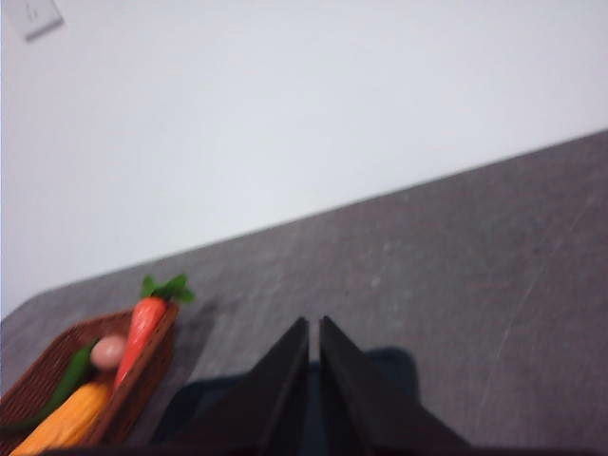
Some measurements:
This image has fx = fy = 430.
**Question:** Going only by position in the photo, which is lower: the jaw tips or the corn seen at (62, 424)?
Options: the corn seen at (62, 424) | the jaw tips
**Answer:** the corn seen at (62, 424)

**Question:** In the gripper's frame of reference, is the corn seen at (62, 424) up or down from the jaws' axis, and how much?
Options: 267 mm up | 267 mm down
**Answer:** 267 mm down

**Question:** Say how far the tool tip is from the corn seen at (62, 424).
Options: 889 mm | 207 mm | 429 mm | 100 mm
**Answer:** 429 mm

